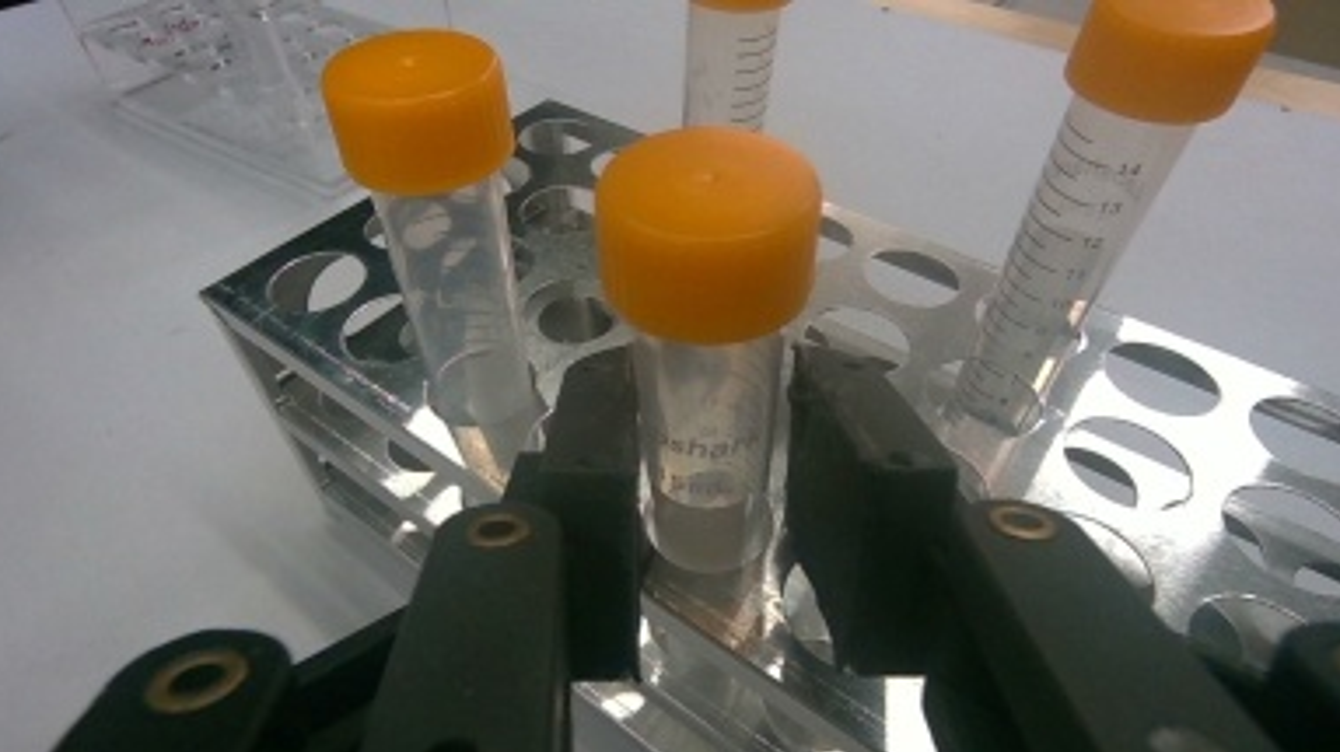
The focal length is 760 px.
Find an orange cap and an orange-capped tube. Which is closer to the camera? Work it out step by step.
Orange cap: at (411, 82), depth ≈ 8.4 cm
Orange-capped tube: at (708, 190), depth ≈ 5.8 cm
Comparison: 5.8 < 8.4
Answer: orange-capped tube
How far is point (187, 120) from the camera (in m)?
0.34
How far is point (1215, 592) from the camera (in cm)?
10.3
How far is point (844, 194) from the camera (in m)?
0.30
